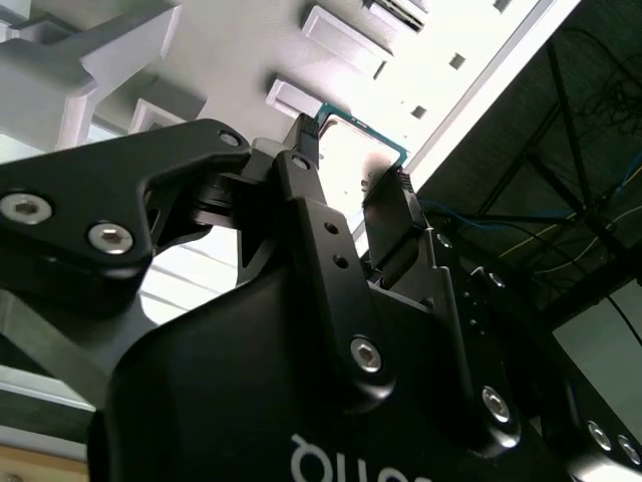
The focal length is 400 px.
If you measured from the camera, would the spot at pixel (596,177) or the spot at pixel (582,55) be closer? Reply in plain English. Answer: Between the spot at pixel (596,177) and the spot at pixel (582,55), the one that comes first in depth is the spot at pixel (582,55).
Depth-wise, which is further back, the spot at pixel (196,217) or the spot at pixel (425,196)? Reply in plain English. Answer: Comparing the spot at pixel (425,196) and the spot at pixel (196,217), the more distant object is the spot at pixel (425,196).
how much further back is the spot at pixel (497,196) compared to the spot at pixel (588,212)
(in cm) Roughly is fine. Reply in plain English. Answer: The offset in depth of the spot at pixel (497,196) relative to the spot at pixel (588,212) is 33 cm.
